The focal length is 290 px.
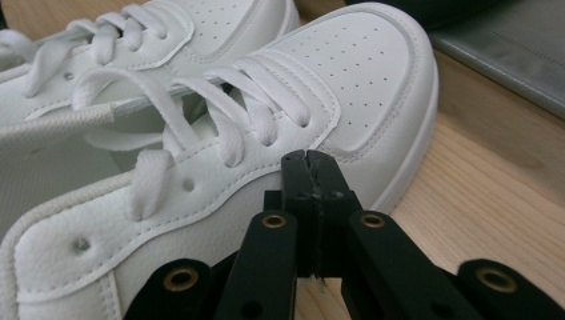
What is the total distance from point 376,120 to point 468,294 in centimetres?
8.5

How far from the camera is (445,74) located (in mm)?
184

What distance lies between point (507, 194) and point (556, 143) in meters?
0.040

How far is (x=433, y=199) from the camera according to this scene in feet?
0.502

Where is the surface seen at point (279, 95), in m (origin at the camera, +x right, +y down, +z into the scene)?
(-0.001, -0.026, 0.119)

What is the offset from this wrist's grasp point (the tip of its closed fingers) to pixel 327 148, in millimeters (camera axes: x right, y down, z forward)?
(9, -11, 4)

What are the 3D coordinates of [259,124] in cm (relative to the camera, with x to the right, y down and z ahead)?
(-0.8, -1.3, 10.6)

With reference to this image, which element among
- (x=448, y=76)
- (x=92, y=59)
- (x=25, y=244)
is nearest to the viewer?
(x=25, y=244)

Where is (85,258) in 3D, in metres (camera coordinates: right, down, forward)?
(-0.051, 0.025, 0.074)

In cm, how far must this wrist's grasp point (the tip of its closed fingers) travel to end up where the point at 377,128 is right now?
4.1

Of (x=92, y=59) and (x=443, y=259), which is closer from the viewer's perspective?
(x=443, y=259)

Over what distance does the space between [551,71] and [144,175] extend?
21.6 cm

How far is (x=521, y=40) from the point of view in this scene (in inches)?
6.96

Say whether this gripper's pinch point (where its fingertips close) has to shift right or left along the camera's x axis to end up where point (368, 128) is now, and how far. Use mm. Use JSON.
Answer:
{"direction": "right", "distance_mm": 29}

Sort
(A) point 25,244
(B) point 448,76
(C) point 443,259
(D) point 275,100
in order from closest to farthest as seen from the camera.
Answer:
(A) point 25,244 < (D) point 275,100 < (C) point 443,259 < (B) point 448,76

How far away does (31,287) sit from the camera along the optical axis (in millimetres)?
70

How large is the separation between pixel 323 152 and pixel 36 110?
14.3cm

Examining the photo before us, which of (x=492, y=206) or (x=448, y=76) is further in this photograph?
(x=448, y=76)

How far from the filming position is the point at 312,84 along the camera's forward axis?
13.6 cm

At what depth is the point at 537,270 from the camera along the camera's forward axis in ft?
0.428

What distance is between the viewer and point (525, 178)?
0.484ft

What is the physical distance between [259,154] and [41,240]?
64 millimetres

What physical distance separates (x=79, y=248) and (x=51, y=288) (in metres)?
0.010

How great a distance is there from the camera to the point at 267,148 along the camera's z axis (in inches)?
4.11

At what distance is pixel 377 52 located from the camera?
0.151 meters

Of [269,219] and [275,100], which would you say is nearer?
[269,219]

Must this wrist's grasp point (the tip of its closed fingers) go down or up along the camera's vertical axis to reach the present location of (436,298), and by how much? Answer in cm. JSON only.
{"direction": "down", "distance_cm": 1.7}
